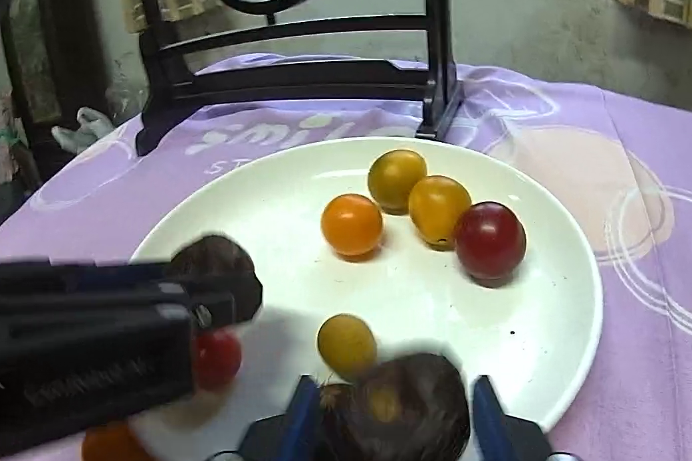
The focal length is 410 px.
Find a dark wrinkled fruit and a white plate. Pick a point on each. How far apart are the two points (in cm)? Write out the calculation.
Dark wrinkled fruit: pixel (403, 431), depth ≈ 10.1 cm
White plate: pixel (532, 332), depth ≈ 19.0 cm
Offset in the image plane ≈ 6.6 cm
Depth offset = 19.0 − 10.1 = 8.9 cm
Straight-line distance = √(offset in the image plane² + depth offset²) = √(6.6² + 8.9²) = 11.1 cm
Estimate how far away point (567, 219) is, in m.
0.21
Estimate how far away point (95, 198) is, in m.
0.33
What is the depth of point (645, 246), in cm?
22.5
